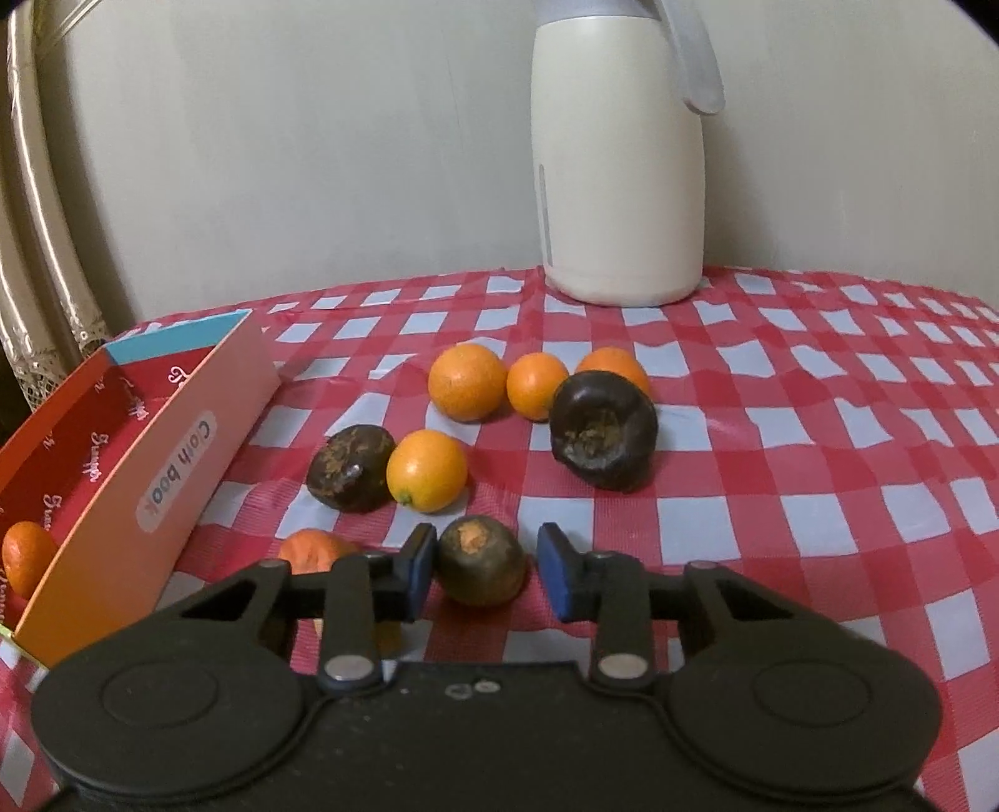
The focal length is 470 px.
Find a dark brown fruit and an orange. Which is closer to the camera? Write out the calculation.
Dark brown fruit: pixel (605, 424), depth: about 17.6 cm
Orange: pixel (466, 381), depth: about 21.7 cm
Compare the depths: 17.6 < 21.7
Closer to the camera: dark brown fruit
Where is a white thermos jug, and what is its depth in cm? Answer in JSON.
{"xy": [625, 80], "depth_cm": 21.6}
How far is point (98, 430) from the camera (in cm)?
26.6
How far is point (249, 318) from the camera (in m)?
0.250
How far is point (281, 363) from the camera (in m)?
0.317
